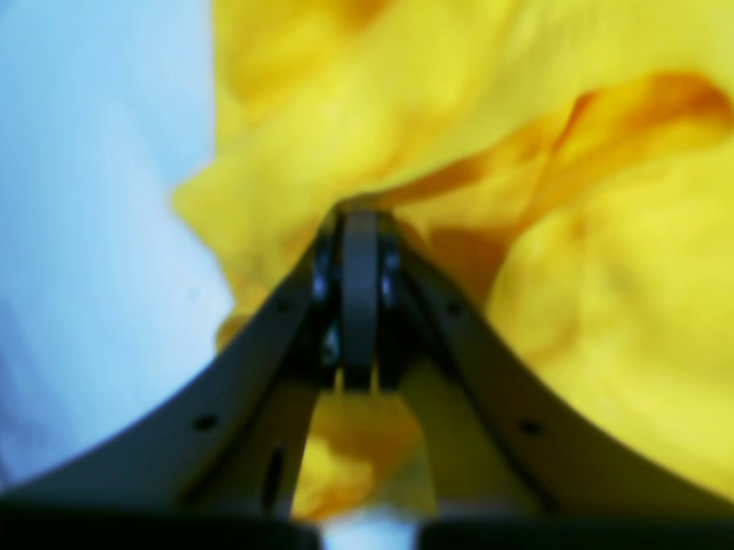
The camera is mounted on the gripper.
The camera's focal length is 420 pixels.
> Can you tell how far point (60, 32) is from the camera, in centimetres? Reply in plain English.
Point (60, 32) lies at roughly 22.1 cm from the camera.
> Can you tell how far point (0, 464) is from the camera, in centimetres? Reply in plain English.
Point (0, 464) lies at roughly 33.7 cm from the camera.
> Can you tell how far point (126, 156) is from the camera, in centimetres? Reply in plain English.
Point (126, 156) lies at roughly 21.8 cm from the camera.
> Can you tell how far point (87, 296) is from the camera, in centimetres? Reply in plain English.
Point (87, 296) lies at roughly 25.1 cm from the camera.
